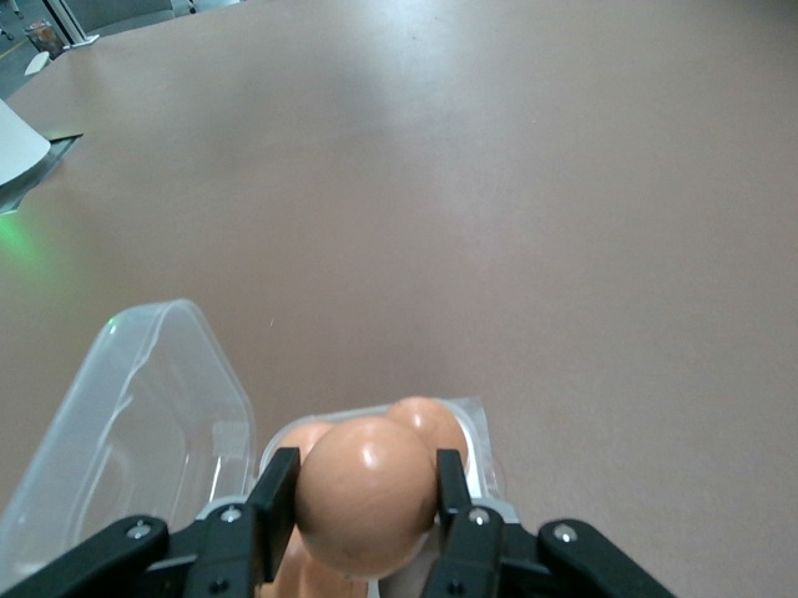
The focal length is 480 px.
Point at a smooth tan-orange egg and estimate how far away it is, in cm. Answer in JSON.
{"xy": [367, 485], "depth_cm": 12.1}
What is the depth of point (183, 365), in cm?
19.2
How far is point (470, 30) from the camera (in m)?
0.681
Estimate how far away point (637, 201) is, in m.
0.357
